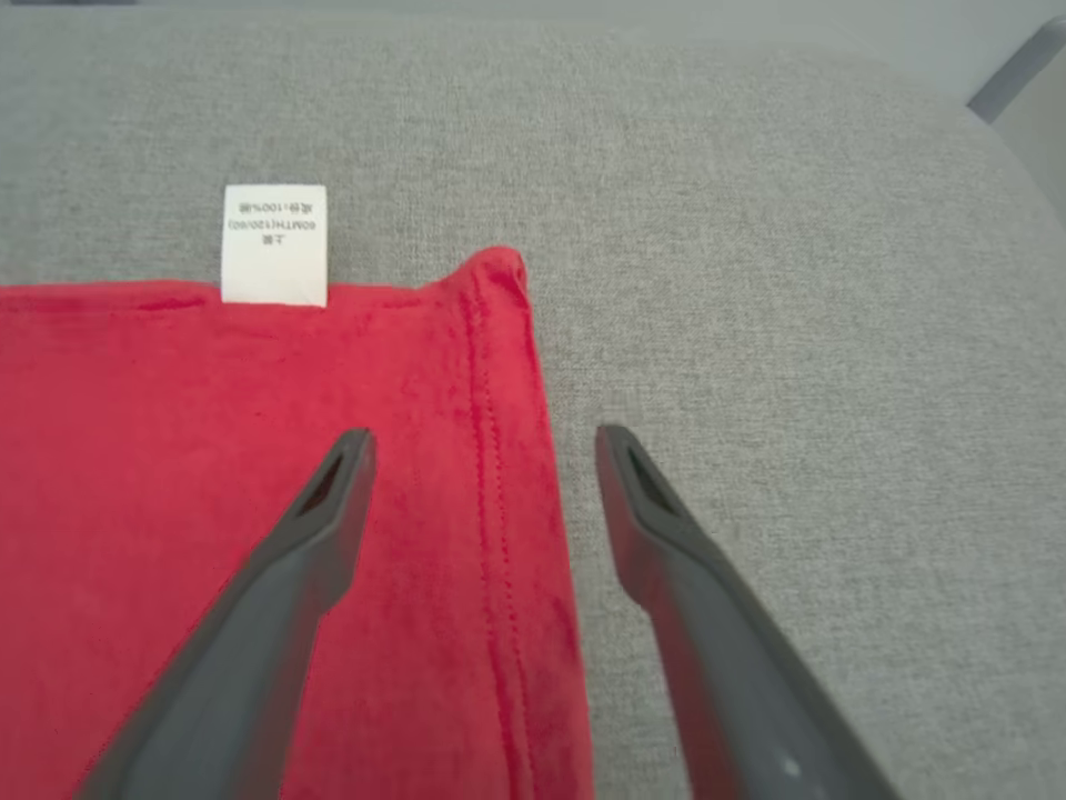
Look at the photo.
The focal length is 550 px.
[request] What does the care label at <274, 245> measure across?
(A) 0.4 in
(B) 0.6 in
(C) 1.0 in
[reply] (C) 1.0 in
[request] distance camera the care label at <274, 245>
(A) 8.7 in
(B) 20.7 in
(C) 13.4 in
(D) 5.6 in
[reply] (D) 5.6 in
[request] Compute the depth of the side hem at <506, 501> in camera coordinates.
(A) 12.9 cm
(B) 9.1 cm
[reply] (A) 12.9 cm
